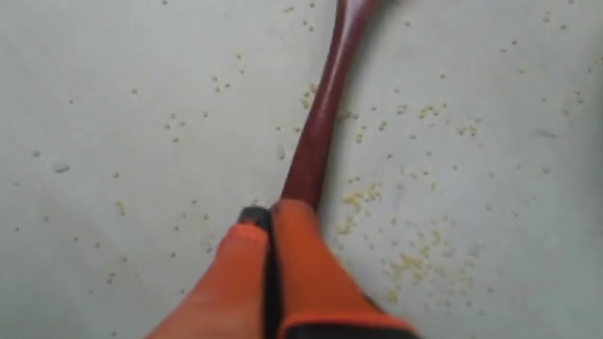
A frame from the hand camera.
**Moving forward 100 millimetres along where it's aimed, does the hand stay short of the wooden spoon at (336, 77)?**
No.

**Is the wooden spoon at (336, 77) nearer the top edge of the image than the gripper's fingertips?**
Yes.

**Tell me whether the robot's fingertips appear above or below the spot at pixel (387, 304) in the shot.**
The robot's fingertips appear above the spot at pixel (387, 304) in the shot.

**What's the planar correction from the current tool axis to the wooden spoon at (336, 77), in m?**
It's 0.021 metres right and 0.026 metres up in the gripper's frame.

